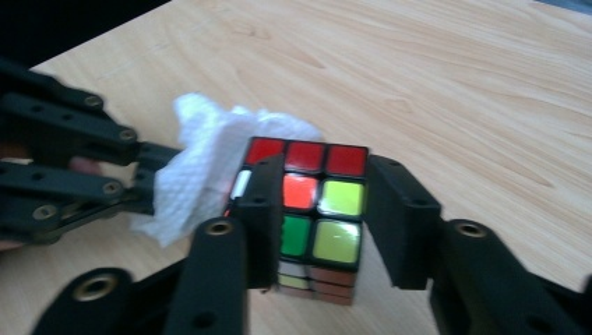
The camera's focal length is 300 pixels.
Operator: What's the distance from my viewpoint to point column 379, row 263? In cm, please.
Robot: About 15.7 cm from the camera.
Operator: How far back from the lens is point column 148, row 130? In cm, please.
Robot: The camera is 23.4 cm from point column 148, row 130.
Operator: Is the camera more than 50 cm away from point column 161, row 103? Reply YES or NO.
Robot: NO
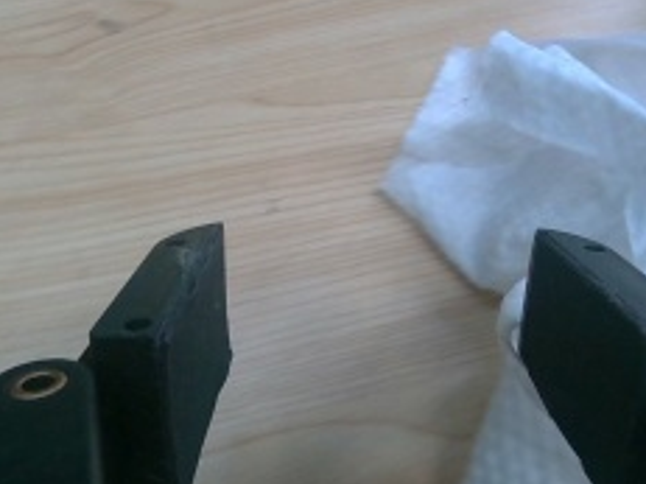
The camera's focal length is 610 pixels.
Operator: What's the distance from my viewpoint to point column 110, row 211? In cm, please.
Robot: About 15.8 cm from the camera.
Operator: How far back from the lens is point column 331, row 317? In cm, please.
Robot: The camera is 14.4 cm from point column 331, row 317.
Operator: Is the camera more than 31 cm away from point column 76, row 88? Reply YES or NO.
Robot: NO
